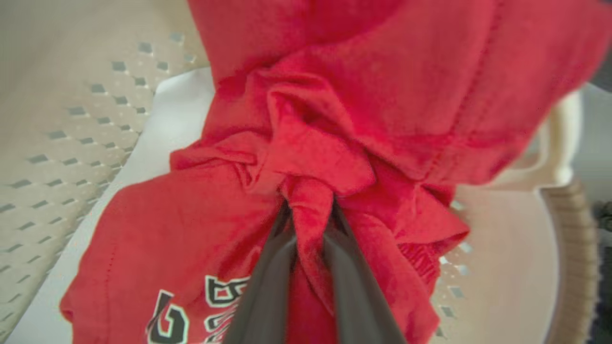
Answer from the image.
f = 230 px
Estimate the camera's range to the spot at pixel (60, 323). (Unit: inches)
5.1 in

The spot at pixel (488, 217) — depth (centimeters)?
9.8 cm

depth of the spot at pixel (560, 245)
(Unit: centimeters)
8.0 cm

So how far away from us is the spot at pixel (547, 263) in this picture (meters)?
0.085 m

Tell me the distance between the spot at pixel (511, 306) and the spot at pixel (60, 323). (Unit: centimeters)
24.4 cm

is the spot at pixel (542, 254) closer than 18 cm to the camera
Yes

